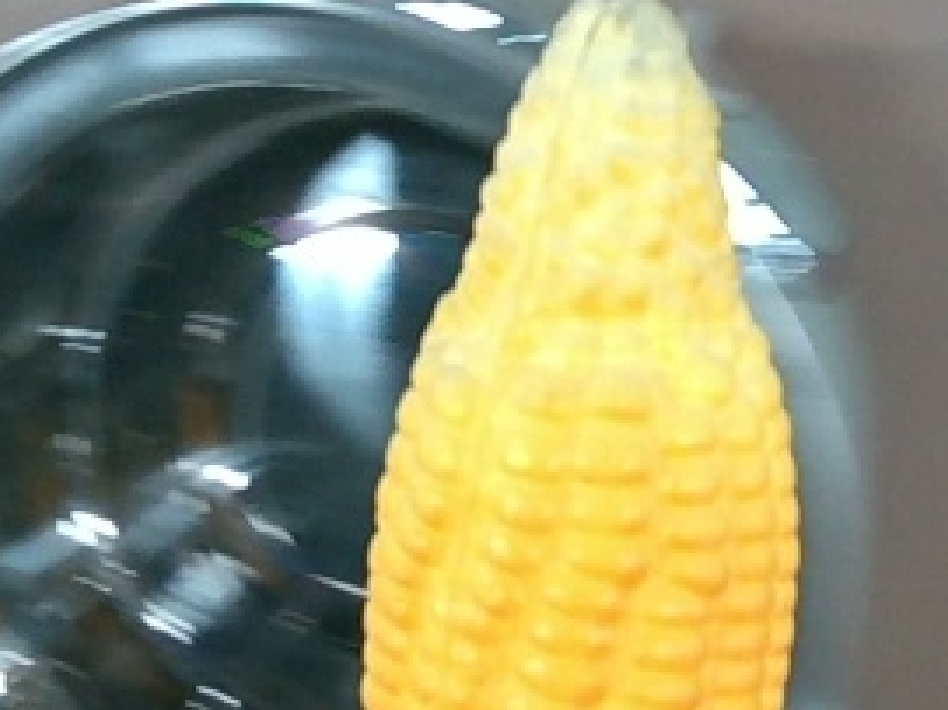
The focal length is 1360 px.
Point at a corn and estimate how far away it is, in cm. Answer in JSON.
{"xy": [582, 557], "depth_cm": 12.5}
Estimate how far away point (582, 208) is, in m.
0.135
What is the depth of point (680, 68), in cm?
14.4
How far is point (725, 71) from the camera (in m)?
0.381
